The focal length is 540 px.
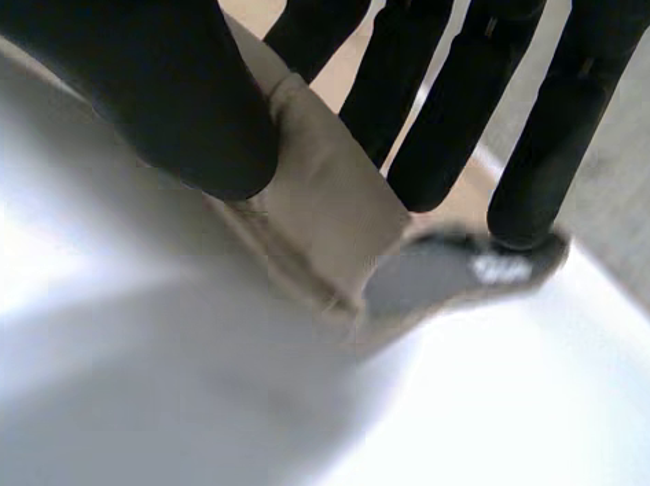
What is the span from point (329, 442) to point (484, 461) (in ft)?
0.25

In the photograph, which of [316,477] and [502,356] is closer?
[316,477]

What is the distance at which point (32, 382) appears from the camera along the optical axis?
0.467 ft

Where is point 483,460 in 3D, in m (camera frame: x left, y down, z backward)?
(-0.064, 0.089, -0.219)

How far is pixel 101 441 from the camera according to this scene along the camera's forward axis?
0.14 metres

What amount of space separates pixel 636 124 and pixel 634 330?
0.21 metres

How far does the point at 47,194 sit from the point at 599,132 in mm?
547

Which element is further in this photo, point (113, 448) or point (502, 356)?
point (502, 356)

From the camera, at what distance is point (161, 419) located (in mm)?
155

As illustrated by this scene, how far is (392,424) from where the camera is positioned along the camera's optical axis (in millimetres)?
205

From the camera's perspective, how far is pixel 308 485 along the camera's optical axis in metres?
0.17

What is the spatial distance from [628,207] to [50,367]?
56.9cm

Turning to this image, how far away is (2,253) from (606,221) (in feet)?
1.87

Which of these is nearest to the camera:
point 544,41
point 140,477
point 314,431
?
point 140,477

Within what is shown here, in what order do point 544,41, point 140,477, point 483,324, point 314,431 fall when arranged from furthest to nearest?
point 544,41, point 483,324, point 314,431, point 140,477

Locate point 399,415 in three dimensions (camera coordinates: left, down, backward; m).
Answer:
(-0.029, 0.067, -0.211)

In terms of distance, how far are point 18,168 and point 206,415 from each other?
0.10 metres

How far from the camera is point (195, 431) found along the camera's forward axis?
159 millimetres

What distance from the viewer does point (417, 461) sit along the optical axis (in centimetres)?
19.8

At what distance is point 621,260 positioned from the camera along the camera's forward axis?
1.853 ft

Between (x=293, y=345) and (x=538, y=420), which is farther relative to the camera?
(x=538, y=420)

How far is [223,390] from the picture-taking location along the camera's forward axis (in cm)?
17.3

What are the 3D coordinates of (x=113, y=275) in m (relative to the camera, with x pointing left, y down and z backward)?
(0.068, 0.010, -0.177)
